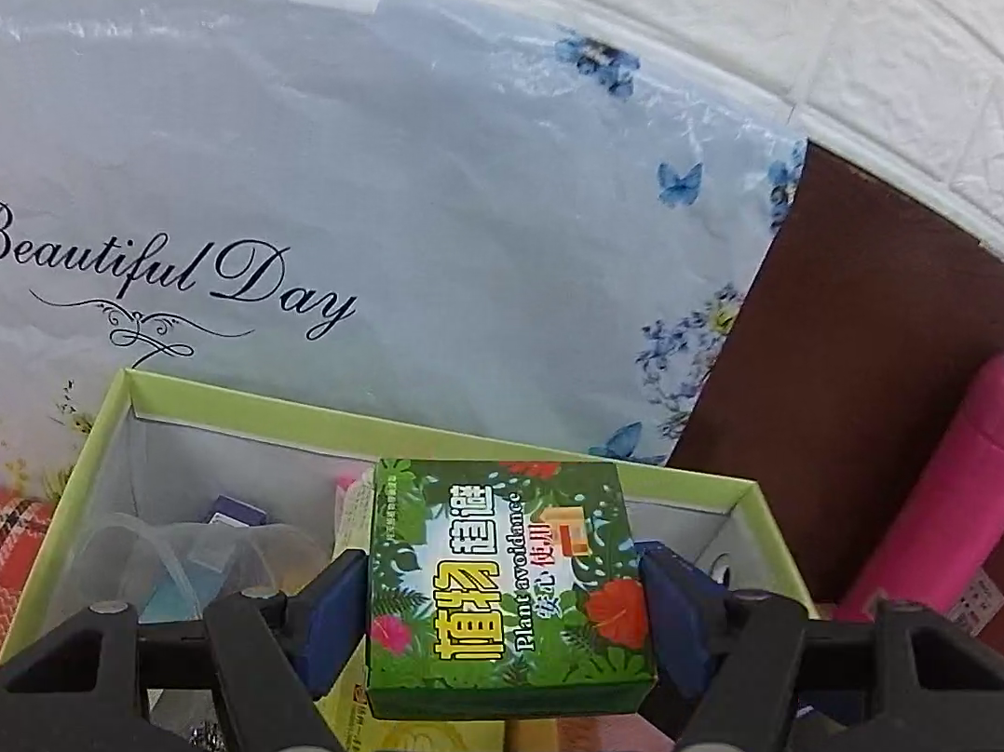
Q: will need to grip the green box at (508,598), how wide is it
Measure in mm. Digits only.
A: 56
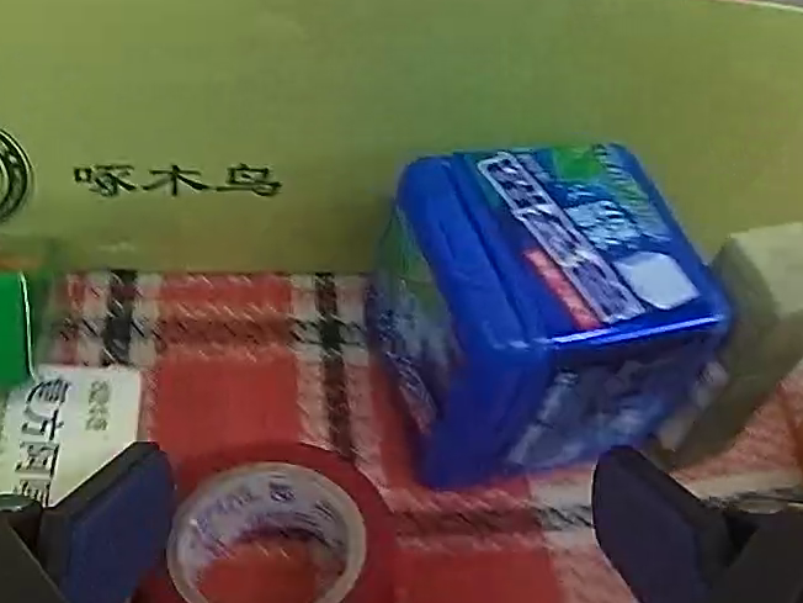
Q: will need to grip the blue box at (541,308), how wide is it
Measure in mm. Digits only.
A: 74
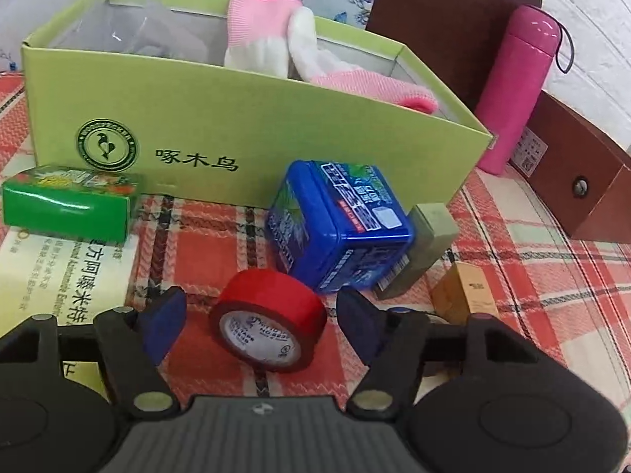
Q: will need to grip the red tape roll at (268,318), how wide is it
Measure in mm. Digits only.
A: 40
